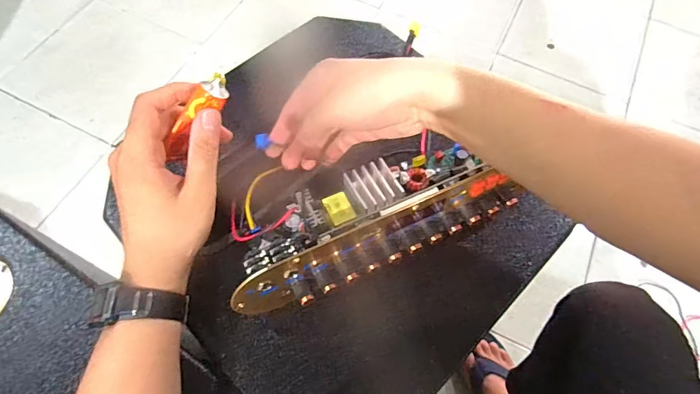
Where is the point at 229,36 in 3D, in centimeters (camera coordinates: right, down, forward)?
(-35.3, -47.3, 123.5)

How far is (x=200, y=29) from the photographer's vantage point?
125.1 centimetres

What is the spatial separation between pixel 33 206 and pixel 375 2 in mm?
1144

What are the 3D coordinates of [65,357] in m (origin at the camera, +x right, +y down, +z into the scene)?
(-0.220, 0.124, 0.324)

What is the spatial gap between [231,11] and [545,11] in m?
0.95

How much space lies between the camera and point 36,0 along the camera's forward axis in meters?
1.27

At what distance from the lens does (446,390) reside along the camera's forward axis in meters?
0.86

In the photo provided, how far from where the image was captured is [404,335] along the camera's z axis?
14.34 inches

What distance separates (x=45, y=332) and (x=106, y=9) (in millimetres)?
1241

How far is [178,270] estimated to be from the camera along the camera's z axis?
0.31 metres

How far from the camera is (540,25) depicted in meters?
1.28

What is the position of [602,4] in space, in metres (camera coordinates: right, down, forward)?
(0.775, -0.591, 1.289)

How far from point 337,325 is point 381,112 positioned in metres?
0.18

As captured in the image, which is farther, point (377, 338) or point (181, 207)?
point (377, 338)

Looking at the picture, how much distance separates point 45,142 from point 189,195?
0.97m

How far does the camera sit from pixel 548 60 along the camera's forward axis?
1268mm

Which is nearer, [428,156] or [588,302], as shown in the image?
[428,156]

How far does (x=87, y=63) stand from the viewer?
3.812 ft

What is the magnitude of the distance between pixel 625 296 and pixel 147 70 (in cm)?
120.8

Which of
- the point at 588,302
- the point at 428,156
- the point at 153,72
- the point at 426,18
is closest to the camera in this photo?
the point at 428,156

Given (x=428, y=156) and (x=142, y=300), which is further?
(x=428, y=156)

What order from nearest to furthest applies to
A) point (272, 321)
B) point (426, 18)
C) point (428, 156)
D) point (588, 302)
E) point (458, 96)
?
point (458, 96)
point (272, 321)
point (428, 156)
point (588, 302)
point (426, 18)

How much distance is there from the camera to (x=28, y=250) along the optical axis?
1.171 feet
